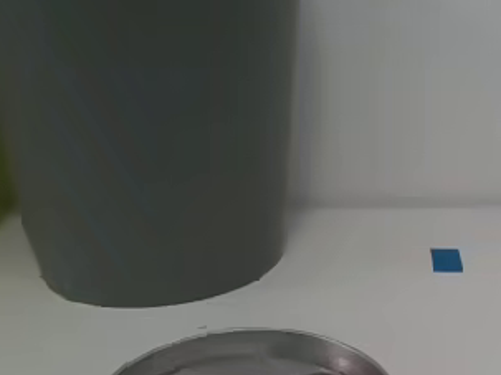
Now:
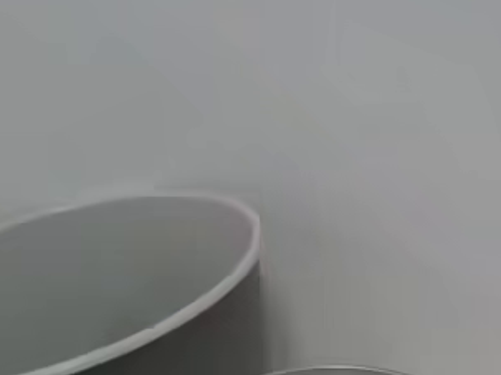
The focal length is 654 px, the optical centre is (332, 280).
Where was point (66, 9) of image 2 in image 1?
out of view
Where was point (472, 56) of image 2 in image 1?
out of view
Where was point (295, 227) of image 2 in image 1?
out of view
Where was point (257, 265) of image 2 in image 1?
out of view
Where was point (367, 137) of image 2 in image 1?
out of view
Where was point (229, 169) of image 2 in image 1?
out of view
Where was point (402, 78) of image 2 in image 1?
out of view
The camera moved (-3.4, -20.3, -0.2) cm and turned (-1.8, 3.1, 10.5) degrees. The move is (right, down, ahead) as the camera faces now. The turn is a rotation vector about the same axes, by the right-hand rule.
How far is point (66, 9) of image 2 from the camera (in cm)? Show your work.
Same point in image 1: out of view, so can't triangulate
Depth by eye ≈ 36.0 cm
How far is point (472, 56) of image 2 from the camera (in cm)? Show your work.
Same point in image 1: out of view, so can't triangulate
Depth by eye ≈ 39.6 cm
